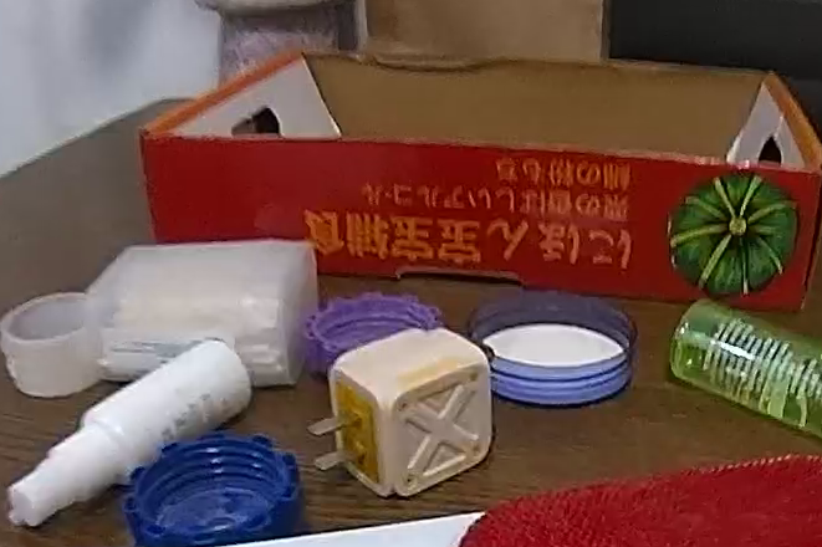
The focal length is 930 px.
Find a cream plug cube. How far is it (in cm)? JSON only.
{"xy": [412, 410], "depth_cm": 27.7}
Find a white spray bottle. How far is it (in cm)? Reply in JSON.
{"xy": [136, 427], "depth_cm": 27.9}
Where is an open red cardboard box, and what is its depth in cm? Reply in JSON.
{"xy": [484, 221], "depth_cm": 41.4}
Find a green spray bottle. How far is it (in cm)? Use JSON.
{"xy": [820, 389], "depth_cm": 30.9}
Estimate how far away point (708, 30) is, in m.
0.612
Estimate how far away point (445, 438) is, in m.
0.290
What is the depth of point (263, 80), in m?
0.547
